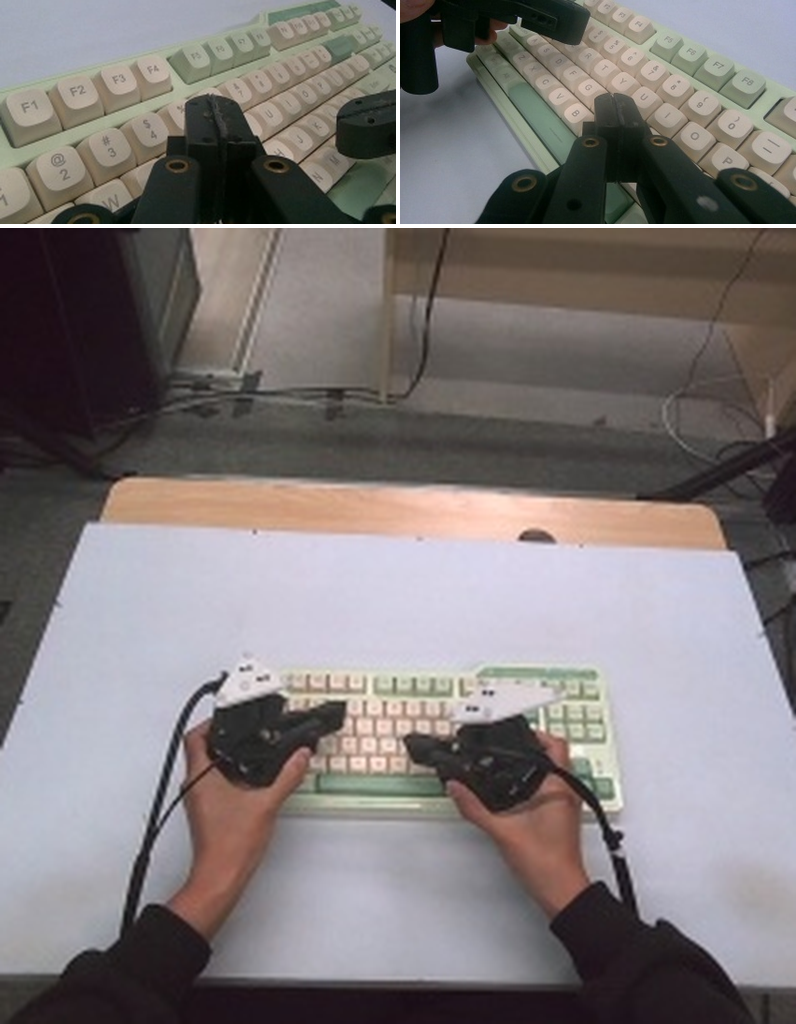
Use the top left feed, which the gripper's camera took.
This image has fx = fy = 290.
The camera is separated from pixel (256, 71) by 17.0 centimetres.
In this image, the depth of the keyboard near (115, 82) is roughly 12.4 centimetres.
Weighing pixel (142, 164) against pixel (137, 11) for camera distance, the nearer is pixel (142, 164).
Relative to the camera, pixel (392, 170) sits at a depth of 16.7 centimetres.
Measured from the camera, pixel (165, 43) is 21.8 centimetres away.
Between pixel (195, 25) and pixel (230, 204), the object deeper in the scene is pixel (195, 25).
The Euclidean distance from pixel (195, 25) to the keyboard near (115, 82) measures 14.1 centimetres.
